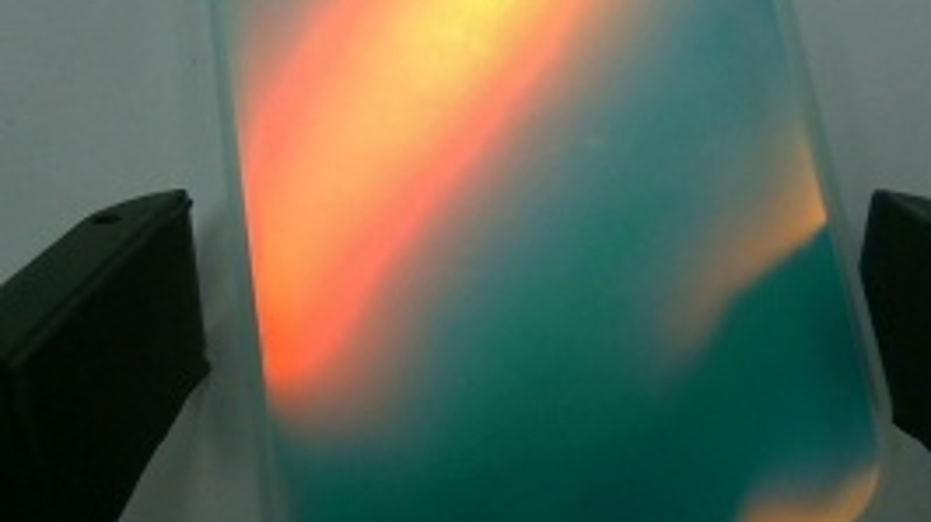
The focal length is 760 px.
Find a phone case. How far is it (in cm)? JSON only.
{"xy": [526, 173], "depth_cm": 10.3}
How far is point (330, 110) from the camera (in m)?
0.105
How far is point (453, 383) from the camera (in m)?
0.087
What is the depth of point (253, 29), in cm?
11.1
